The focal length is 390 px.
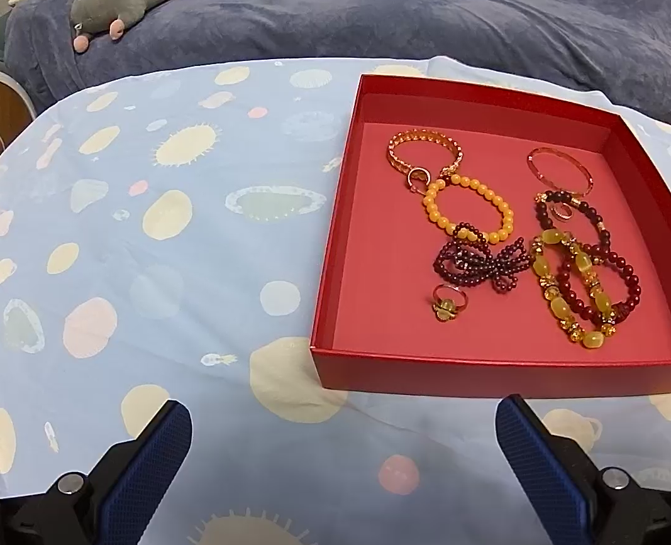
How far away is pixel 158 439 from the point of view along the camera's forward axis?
0.260 feet

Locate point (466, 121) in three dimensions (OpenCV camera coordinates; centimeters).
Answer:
(11.3, -13.2, 30.4)

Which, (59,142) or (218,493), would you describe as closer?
(218,493)

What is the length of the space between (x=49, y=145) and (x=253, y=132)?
29.8cm

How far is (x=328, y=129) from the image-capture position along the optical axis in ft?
1.059

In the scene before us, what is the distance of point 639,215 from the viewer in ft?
0.780

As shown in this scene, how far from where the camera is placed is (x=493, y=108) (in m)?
0.289

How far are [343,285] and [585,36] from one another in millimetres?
925

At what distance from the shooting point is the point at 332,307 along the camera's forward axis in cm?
19.7

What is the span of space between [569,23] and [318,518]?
1057 millimetres

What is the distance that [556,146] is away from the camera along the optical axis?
0.984 ft

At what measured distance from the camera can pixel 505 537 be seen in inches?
5.43

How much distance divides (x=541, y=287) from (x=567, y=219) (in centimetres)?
7.1

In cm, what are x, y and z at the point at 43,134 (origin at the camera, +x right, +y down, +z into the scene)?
(-40.9, -19.8, 40.2)

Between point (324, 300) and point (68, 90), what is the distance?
1.122m

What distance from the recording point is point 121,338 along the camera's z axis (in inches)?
8.40

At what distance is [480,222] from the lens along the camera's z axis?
0.818 ft

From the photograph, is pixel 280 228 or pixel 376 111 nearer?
pixel 280 228

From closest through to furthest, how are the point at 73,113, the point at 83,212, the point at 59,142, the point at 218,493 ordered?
the point at 218,493 → the point at 83,212 → the point at 59,142 → the point at 73,113

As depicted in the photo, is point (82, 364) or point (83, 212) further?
point (83, 212)

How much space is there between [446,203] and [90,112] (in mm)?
462

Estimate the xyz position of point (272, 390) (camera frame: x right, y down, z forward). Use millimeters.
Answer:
(-32, 60, 190)

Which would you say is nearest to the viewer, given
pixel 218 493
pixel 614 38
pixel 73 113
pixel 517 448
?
pixel 517 448
